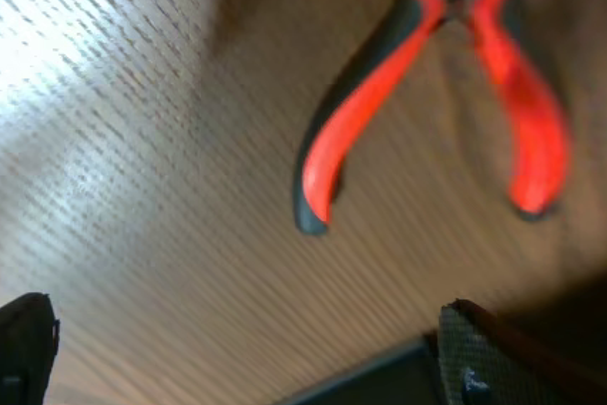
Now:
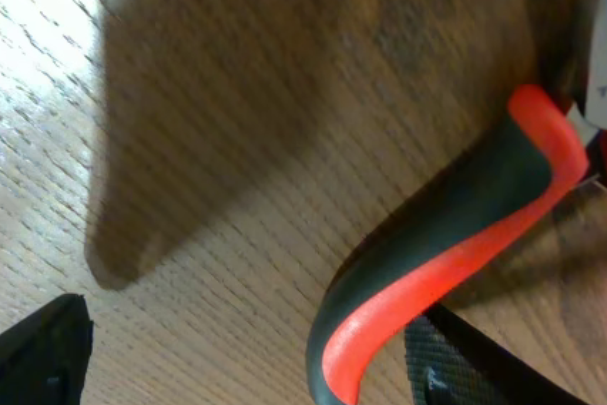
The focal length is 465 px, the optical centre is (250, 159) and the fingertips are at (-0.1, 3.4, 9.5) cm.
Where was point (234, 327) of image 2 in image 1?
[239, 179]
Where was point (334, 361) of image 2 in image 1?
[310, 185]
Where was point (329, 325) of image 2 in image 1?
[305, 159]
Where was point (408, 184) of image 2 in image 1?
[350, 46]
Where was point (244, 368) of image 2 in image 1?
[246, 224]
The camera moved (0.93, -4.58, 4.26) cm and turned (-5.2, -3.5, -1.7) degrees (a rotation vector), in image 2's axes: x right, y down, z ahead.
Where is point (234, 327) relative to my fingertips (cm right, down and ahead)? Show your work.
Match in image 1: (239, 179)
Lens distortion: small
Without the rotation = (239, 179) rotated by (5.2, 3.5, 1.7) degrees = (267, 137)
Shift in y = 137 − 327 = -190 px
Pixels from centre = 137 − 159 = -22 px
Depth = (focal length × move down − pixels from centre × move ahead) ÷ shift = (465 × (-4.58) − (-22) × 4.26) ÷ (-190) = (-2129.7 − (-93.72)) ÷ (-190) = -2035.98 ÷ (-190) = 10.7 cm
Right of the camera = (x − centre x) × depth ÷ focal length = (234 − 250) × 10.7 ÷ 465 = -0.4 cm
Down from the camera = (y − centre y) × depth ÷ focal length = (327 − 159) × 10.7 ÷ 465 = 3.9 cm
Offset = (right, down, depth) − fingertips = (-0.4, 3.9, 10.7) − (-0.1, 3.4, 9.5) = (-0.3, 0.5, 1.2) cm
If I closed now, would that point be between the fingertips? maybe
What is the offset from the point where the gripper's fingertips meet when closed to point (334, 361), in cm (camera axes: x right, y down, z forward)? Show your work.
Match in image 1: (310, 185)
Lens distortion: small
Without the rotation = (310, 185) rotated by (5.2, 3.5, 1.7) degrees = (339, 145)
Shift in y = 145 − 361 = -216 px
Pixels from centre = 145 − 159 = -14 px
Depth = (focal length × move down − pixels from centre × move ahead) ÷ shift = (465 × (-4.58) − (-14) × 4.26) ÷ (-216) = (-2129.7 − (-59.64)) ÷ (-216) = -2070.06 ÷ (-216) = 9.6 cm
Right of the camera = (x − centre x) × depth ÷ focal length = (334 − 250) × 9.6 ÷ 465 = 1.7 cm
Down from the camera = (y − centre y) × depth ÷ focal length = (361 − 159) × 9.6 ÷ 465 = 4.2 cm
Offset = (right, down, depth) − fingertips = (1.7, 4.2, 9.6) − (-0.1, 3.4, 9.5) = (1.8, 0.8, 0.1) cm
If I closed now, would that point be between the fingertips? yes
